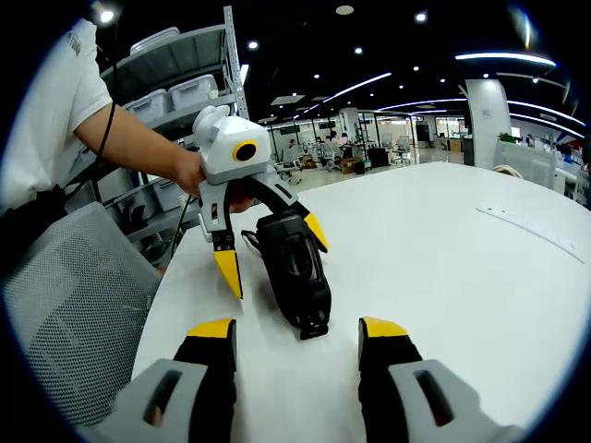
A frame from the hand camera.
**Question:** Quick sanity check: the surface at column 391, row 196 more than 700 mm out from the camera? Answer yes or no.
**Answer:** no

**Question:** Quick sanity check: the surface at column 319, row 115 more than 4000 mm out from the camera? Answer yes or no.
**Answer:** yes

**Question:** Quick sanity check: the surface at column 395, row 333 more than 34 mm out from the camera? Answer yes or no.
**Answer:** yes

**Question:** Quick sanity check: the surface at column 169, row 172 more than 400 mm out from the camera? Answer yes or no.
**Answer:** no

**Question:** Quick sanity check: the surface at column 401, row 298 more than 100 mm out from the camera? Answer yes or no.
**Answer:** yes

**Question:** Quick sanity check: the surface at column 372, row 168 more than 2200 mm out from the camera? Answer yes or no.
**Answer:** yes

